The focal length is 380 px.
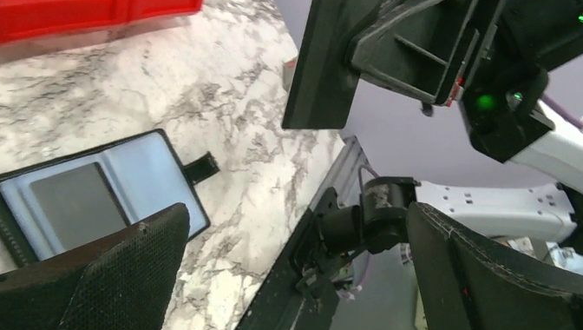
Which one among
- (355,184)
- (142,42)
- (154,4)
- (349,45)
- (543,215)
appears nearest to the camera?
(349,45)

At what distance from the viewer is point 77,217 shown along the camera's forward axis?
259mm

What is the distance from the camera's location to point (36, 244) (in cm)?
23.5

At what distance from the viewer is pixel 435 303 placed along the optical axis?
114 millimetres

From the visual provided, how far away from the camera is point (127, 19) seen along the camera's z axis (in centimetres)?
32.3

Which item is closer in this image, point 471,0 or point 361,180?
point 471,0

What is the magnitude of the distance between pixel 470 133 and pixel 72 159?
0.327 meters

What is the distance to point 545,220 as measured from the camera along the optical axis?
1.422 ft

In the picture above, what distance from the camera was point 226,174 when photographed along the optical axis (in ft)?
1.389

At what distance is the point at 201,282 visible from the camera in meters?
0.345

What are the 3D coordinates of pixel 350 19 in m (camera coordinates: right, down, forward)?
(0.028, -0.067, 0.171)

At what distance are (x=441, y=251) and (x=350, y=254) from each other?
46.1cm

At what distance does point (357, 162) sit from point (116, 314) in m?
0.708

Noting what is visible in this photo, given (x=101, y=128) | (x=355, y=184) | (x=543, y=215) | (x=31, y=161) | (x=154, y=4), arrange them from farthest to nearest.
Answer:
(x=355, y=184) > (x=543, y=215) > (x=154, y=4) > (x=101, y=128) > (x=31, y=161)

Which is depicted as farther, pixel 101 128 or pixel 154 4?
pixel 154 4

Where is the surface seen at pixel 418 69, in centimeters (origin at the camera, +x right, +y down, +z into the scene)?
(7.6, -5.7, 21.9)

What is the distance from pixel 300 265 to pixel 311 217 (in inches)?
3.38

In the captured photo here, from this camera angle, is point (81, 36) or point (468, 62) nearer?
point (468, 62)

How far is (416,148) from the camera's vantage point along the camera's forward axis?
2.522 ft

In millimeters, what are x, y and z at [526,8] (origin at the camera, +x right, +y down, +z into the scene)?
(173, -115, 263)

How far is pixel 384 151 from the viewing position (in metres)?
0.797

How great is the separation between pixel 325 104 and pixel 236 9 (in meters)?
0.444

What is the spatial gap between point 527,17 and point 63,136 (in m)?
0.351
